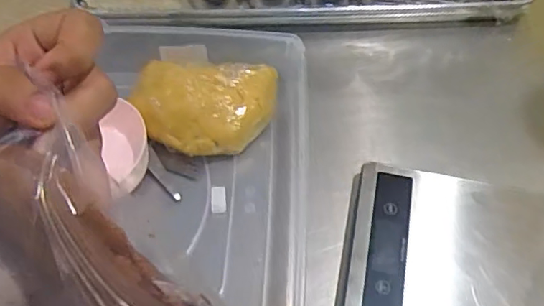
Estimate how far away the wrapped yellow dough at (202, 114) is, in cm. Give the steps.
Edges: (128, 99), (276, 104)
Actual size ≈ 16.2 cm
Size in the image = √((276 - 128)² + (104 - 99)²) = 148 px
Focal length ≈ 560 px
Distance = focal length · actual size / size in the image = 560 · 16.2 / 148 = 61.3 cm
